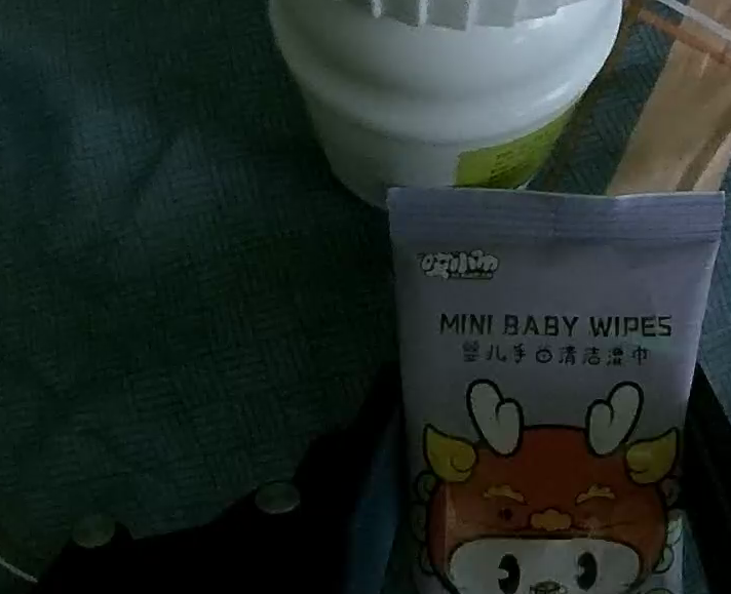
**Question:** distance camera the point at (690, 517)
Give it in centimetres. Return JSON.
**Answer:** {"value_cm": 9.2}

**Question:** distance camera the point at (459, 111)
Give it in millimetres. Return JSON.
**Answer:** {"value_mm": 81}

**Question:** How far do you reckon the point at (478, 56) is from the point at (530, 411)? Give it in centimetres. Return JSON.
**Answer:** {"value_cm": 5.9}

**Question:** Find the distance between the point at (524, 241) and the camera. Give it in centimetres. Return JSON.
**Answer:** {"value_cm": 10.4}

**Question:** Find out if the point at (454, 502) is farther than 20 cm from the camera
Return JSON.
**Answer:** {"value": false}

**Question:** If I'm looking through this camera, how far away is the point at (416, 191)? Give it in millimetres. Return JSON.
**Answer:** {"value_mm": 111}

